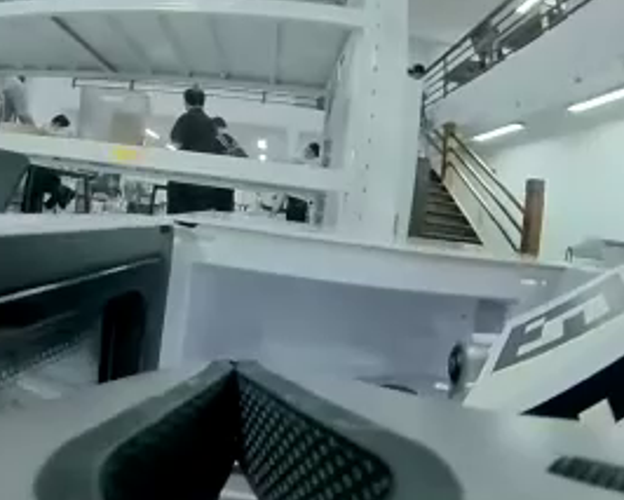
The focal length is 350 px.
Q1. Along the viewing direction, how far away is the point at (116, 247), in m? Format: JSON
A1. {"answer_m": 0.161}

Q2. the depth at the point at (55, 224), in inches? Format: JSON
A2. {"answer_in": 4.7}

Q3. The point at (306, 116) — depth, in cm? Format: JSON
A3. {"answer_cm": 543.5}

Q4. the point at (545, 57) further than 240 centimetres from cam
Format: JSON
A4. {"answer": true}

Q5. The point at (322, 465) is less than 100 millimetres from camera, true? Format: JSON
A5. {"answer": true}

